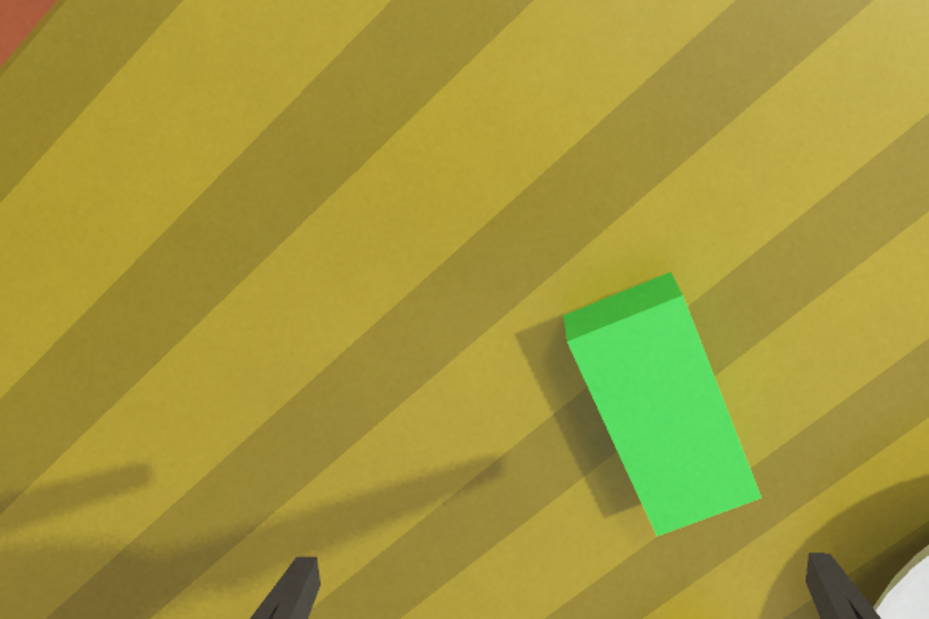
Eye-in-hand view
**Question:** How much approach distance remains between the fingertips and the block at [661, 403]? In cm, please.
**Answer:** 6.4 centimetres

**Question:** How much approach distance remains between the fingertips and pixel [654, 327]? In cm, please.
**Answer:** 6.3 centimetres

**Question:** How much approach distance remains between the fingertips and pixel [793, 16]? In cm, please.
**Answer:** 7.8 centimetres

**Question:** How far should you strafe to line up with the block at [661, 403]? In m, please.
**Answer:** right: 0.027 metres

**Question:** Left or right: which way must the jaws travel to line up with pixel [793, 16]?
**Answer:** right

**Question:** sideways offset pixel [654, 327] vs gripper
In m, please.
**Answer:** right: 0.024 metres

